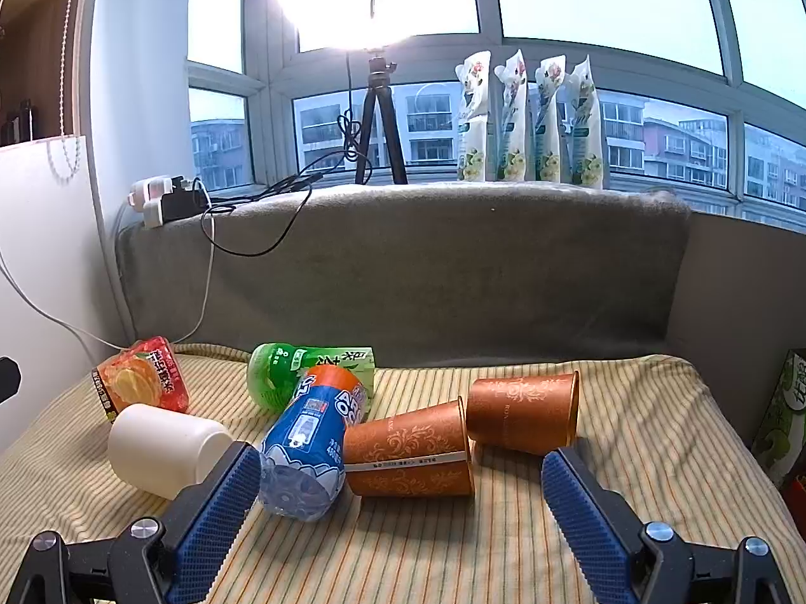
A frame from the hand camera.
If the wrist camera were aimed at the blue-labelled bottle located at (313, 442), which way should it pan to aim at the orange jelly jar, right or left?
left
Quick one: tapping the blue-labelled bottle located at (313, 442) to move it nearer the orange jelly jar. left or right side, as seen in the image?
right
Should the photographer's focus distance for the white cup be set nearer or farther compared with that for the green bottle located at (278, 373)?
nearer
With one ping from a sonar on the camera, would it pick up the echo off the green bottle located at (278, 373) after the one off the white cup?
yes
